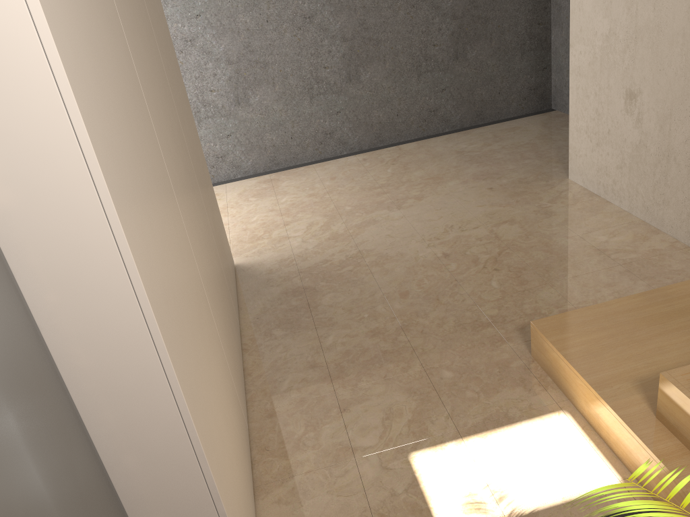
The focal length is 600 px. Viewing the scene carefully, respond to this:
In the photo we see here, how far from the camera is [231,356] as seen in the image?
245cm

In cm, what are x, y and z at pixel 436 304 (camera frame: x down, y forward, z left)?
(23, 304, -46)

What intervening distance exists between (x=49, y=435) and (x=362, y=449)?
1391mm

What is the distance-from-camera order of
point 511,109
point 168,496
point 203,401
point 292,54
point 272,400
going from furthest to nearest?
1. point 511,109
2. point 292,54
3. point 272,400
4. point 203,401
5. point 168,496

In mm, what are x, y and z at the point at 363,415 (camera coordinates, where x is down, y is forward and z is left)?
(631, 2406, -75)

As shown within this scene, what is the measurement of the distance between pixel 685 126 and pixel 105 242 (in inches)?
113

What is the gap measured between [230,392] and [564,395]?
1277 mm

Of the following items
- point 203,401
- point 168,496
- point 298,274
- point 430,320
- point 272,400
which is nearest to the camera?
point 168,496

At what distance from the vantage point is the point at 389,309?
3.06m

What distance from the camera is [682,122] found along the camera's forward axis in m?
2.97

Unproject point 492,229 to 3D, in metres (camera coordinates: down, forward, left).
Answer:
(-0.18, 3.69, -0.91)

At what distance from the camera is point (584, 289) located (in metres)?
2.94

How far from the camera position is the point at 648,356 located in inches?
85.7

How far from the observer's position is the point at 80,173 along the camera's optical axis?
110 cm

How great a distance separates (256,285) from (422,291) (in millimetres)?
1005

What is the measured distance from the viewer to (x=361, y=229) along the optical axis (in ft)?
13.1

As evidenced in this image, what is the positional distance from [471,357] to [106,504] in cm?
171

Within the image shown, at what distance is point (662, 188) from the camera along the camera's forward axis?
324 centimetres

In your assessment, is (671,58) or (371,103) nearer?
(671,58)

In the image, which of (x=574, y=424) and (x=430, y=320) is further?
(x=430, y=320)

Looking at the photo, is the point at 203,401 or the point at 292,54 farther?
the point at 292,54

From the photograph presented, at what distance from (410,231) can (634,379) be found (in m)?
1.96

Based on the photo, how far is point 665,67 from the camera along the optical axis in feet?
9.84
